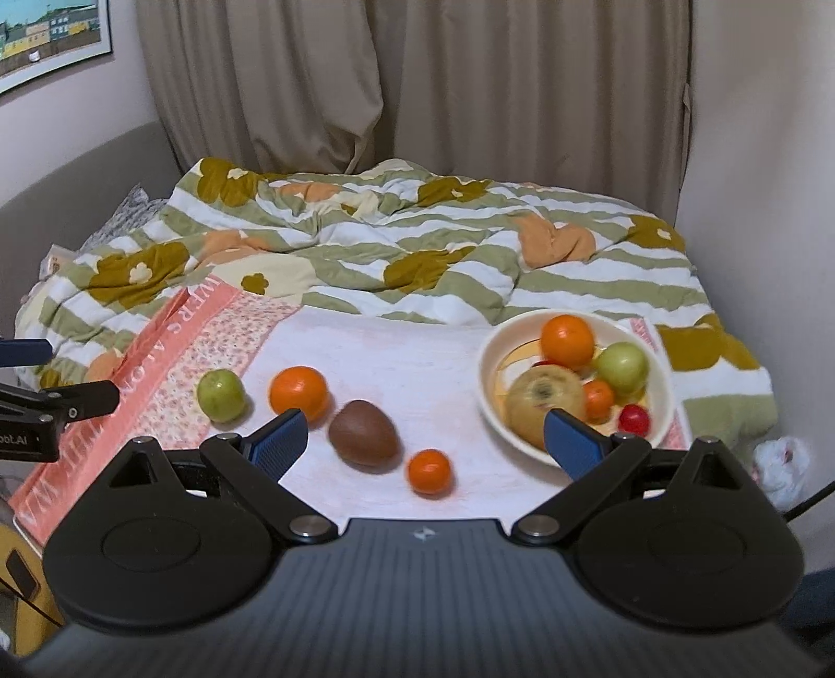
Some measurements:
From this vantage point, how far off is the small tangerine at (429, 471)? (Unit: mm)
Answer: 283
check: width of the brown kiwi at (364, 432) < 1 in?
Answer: No.
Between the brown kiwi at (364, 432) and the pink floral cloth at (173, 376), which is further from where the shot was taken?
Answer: pink floral cloth
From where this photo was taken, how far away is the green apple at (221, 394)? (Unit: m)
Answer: 0.332
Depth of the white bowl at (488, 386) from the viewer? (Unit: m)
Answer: 0.361
